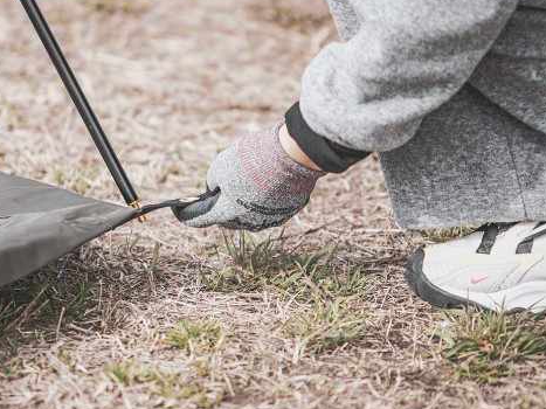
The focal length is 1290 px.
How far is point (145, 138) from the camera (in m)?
1.53
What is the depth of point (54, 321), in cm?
115.5
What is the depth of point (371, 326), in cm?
114.6
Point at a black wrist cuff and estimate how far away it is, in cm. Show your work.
Pixel: (319, 144)
Endpoints: (283, 116), (350, 166)
Size in the image = sqrt((350 - 283)**2 + (166 - 116)**2) = 84 px
Actual size ~ 7.1 cm
Depth = focal length * actual size / size in the image = 1290 * 7.1 / 84 = 109.0 cm
